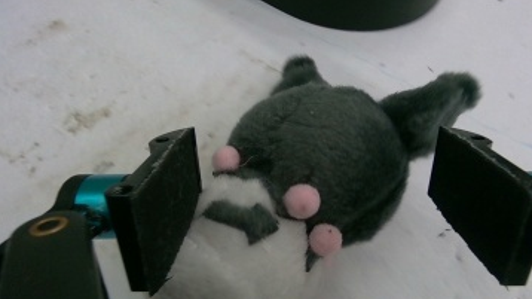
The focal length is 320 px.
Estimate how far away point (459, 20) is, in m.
0.218
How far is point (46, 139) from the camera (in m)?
0.155
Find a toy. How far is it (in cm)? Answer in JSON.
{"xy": [302, 197], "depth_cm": 9.6}
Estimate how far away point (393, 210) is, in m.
0.114
